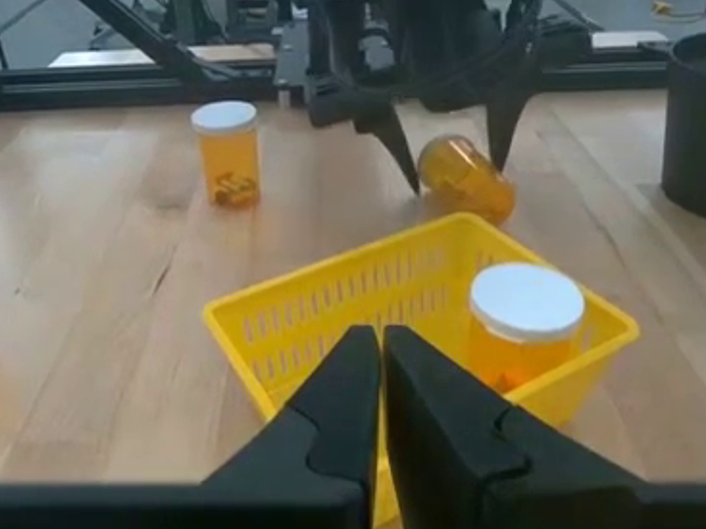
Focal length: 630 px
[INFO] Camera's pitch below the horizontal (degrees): 36°
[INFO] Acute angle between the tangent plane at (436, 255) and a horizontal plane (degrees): 73°
